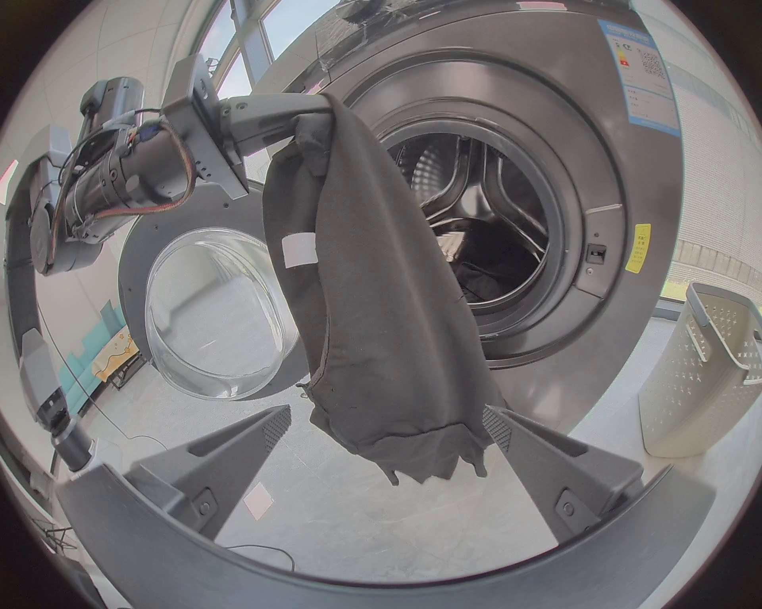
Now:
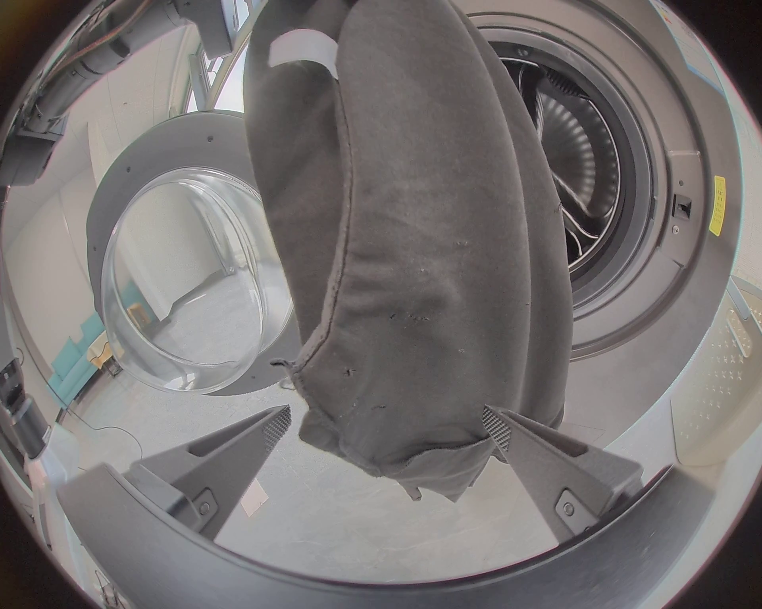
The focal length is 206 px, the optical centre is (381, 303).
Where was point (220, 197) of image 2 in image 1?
[237, 252]
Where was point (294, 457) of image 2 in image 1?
[303, 451]
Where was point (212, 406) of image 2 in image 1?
[224, 413]
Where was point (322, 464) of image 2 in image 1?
[326, 454]
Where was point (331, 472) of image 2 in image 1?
[334, 460]
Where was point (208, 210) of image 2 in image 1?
[228, 262]
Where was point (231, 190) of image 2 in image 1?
[246, 246]
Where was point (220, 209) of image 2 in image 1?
[238, 261]
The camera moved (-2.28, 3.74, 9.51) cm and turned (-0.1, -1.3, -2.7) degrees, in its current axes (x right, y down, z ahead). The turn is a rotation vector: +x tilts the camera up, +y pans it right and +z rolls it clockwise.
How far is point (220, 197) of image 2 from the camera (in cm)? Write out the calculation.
Same point in image 1: (237, 252)
Lens distortion: too large to triangulate
Estimated depth ≈ 19.8 cm
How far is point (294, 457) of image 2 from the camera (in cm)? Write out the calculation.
Same point in image 1: (303, 451)
Lens distortion: too large to triangulate
Estimated depth ≈ 42.8 cm
